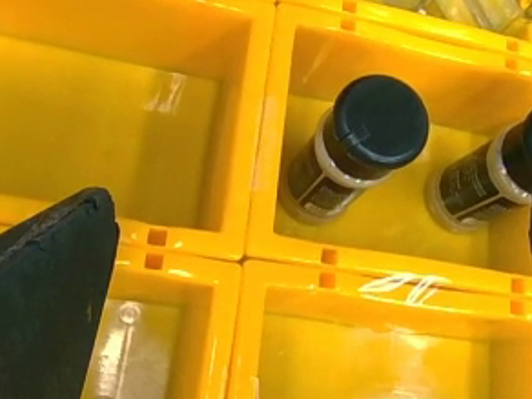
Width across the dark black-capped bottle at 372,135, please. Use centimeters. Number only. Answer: 3.6
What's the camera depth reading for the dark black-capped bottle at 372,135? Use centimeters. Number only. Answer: 28.7
